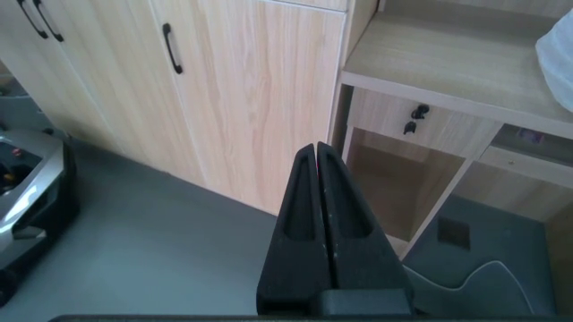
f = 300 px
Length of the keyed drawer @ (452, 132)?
~24.8 cm
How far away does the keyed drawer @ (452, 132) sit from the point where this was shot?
~53.9 cm
